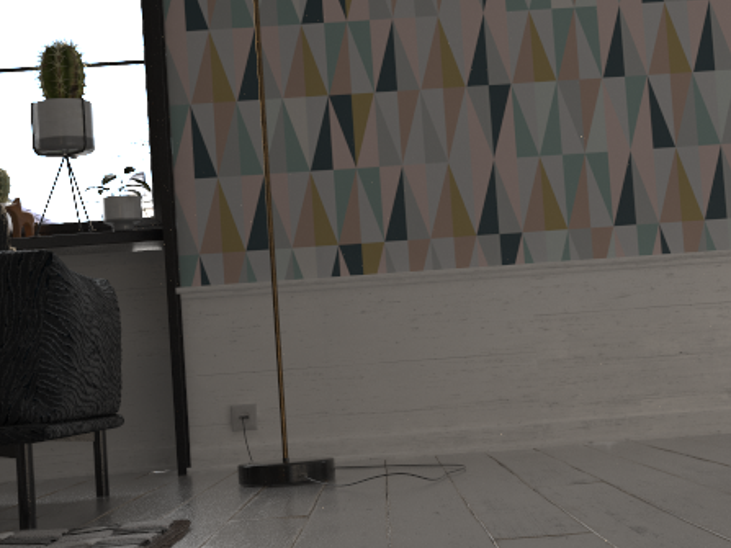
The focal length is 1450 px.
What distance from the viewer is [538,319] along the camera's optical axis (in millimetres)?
4687

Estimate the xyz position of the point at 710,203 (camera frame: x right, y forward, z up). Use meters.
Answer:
(1.13, 4.71, 0.23)

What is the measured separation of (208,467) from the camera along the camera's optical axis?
4.64 meters

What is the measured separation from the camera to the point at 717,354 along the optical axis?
4.67 m

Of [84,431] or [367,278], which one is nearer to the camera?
[84,431]

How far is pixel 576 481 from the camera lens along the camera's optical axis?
318cm

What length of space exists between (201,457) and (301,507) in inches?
65.3

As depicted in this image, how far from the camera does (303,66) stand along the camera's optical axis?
476cm

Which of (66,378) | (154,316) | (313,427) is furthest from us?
(154,316)

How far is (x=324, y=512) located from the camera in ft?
9.56

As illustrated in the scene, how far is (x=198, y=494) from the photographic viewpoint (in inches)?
145

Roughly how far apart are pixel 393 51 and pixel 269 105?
0.44 metres

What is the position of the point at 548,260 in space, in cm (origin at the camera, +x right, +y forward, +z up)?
(60, 470, 4)

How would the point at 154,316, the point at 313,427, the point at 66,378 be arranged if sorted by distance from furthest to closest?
the point at 154,316, the point at 313,427, the point at 66,378

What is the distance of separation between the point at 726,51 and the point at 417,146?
3.52 ft

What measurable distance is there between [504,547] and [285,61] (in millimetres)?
2896

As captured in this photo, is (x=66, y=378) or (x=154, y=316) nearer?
(x=66, y=378)

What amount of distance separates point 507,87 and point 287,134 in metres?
0.74

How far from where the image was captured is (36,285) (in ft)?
10.1

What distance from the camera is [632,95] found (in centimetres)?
474

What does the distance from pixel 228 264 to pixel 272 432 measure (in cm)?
56

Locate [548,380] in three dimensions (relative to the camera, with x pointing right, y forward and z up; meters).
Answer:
(0.60, 4.67, -0.35)

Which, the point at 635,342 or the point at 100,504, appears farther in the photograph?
the point at 635,342
